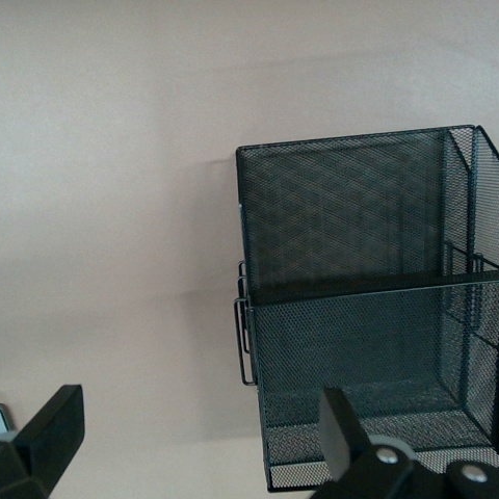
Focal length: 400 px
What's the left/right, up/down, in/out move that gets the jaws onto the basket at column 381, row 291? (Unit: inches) 5.4 inches right / 0.2 inches up / 6.9 inches forward
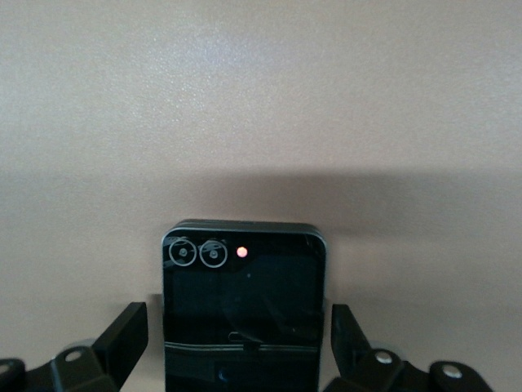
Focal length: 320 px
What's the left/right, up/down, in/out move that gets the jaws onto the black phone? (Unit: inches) 0.1 inches right / 1.0 inches up / 0.8 inches back
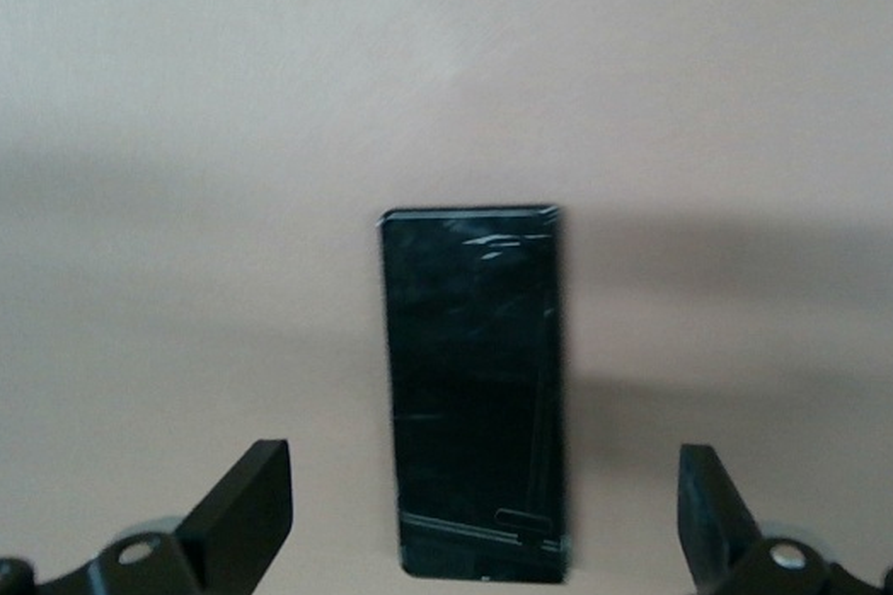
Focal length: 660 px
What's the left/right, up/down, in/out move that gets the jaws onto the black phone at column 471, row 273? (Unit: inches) 0.5 inches left / 1.1 inches up / 4.1 inches forward
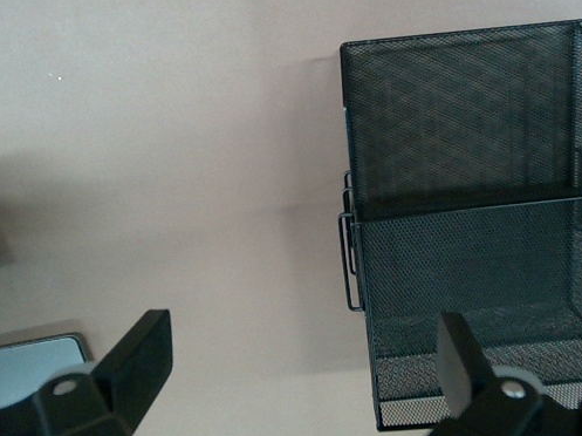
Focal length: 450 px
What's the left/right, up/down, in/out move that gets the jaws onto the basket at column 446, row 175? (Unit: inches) 5.2 inches right / 0.1 inches up / 13.1 inches forward
